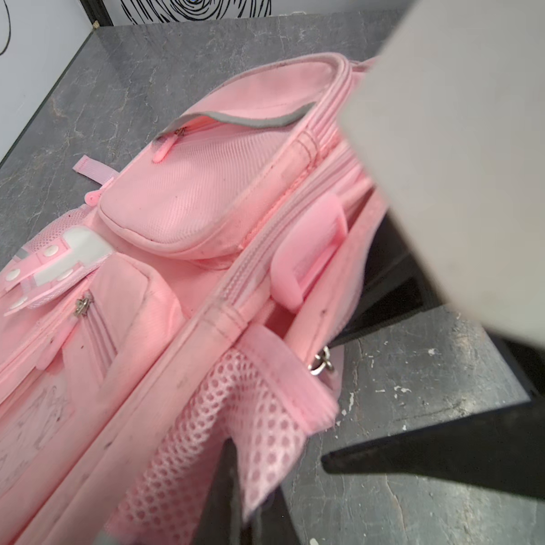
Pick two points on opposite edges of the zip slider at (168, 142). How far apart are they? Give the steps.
Actual size ≈ 3.7 cm
Edge pixels: (153, 162), (181, 127)
Size in the image = √((181 − 153)² + (162 − 127)²) = 45 px
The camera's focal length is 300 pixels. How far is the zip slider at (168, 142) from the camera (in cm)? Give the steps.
Depth = focal length × actual size ÷ size in the image = 300 × 3.7 ÷ 45 = 24.7 cm
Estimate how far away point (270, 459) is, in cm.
7.0
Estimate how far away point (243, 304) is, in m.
0.094
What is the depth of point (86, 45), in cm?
57.1
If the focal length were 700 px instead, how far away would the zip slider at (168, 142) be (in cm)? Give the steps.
Depth = focal length × actual size ÷ size in the image = 700 × 3.7 ÷ 45 = 57.6 cm
